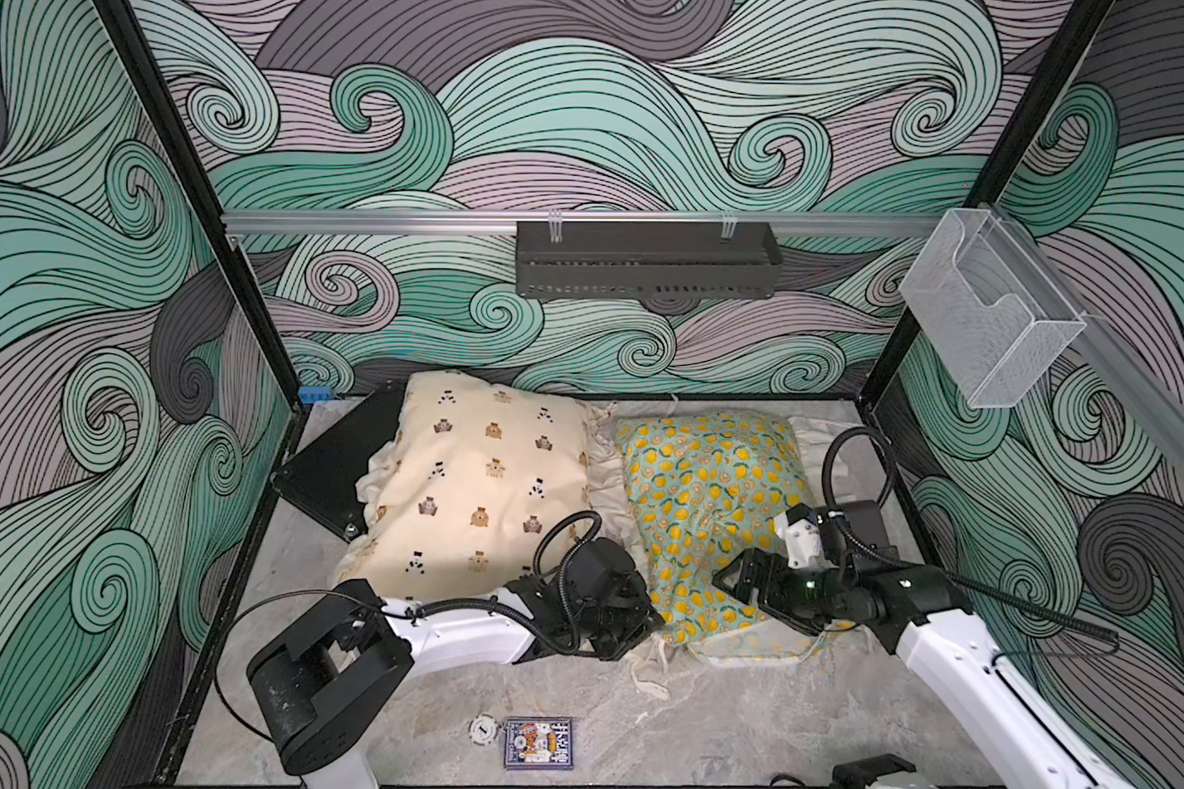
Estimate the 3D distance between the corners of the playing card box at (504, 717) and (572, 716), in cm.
9.2
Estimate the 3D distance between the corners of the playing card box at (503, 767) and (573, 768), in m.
0.092
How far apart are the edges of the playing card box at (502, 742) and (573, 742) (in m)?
0.095
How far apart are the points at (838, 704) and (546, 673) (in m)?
0.414
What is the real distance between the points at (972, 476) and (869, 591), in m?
0.570
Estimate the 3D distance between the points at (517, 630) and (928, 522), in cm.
86.9
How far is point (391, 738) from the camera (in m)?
0.824
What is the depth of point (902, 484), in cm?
116.3
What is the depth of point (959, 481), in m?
1.018
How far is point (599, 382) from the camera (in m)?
1.261
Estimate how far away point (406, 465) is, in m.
0.941
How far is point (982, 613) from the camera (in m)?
0.957
